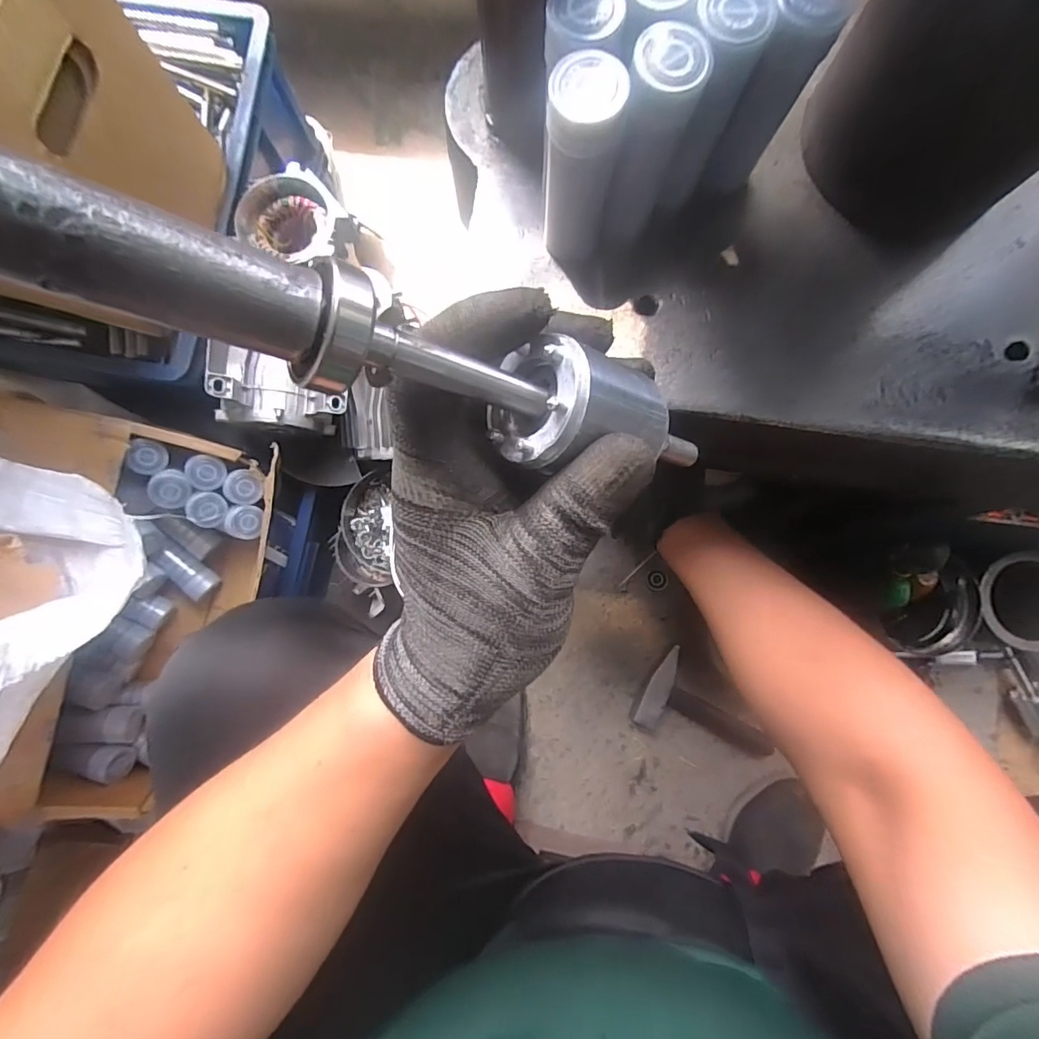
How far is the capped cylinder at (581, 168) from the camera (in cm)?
26.7
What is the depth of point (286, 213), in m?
0.500
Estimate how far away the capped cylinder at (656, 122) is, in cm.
26.9
